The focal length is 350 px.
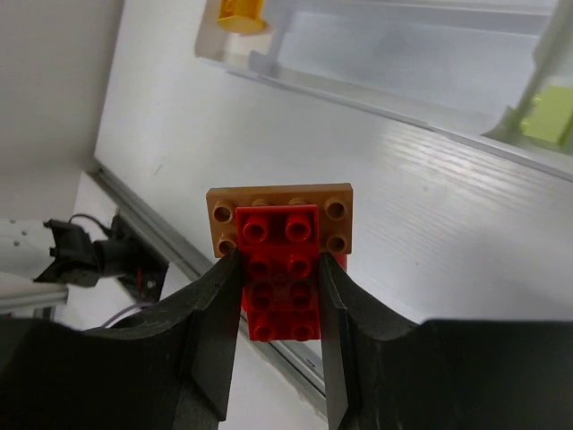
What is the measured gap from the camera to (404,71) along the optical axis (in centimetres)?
30.0

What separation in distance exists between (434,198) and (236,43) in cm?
32.0

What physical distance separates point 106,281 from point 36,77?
1.310 feet

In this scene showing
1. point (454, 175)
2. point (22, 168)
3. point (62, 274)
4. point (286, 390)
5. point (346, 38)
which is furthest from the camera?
point (22, 168)

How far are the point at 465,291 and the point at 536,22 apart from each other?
0.196 m

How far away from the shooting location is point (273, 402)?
0.385m

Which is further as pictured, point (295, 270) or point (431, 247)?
point (431, 247)

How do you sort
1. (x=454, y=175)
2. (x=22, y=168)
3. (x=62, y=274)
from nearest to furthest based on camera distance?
(x=454, y=175), (x=62, y=274), (x=22, y=168)

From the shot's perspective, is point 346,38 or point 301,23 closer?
point 346,38

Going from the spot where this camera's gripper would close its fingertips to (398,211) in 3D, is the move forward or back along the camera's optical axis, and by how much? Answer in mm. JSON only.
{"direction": "forward", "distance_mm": 155}

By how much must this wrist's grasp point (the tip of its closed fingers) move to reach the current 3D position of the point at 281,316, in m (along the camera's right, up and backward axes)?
(0.000, -0.026, -0.004)

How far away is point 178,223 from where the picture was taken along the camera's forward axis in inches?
20.75

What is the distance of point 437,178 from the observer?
0.284m

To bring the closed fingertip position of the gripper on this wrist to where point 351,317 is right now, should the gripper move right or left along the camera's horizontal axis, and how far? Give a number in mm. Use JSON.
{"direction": "right", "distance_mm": 18}

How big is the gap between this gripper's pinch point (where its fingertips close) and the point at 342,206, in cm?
3.4

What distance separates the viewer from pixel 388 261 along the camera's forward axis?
310 millimetres

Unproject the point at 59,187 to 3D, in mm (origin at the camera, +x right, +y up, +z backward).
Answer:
(-502, 53, -743)

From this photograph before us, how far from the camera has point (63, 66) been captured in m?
0.658

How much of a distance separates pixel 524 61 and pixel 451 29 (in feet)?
0.204

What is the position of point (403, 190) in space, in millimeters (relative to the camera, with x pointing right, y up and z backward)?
(94, 19, -302)

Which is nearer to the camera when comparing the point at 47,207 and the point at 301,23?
the point at 301,23

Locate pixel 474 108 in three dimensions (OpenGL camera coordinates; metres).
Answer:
(0.136, 0.078, -0.264)

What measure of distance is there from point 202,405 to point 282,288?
6.8cm

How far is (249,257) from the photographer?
0.468 feet

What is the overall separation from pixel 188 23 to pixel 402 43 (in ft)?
1.182

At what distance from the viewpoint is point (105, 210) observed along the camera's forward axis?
67.9 centimetres

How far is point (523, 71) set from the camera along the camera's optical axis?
24.4 cm
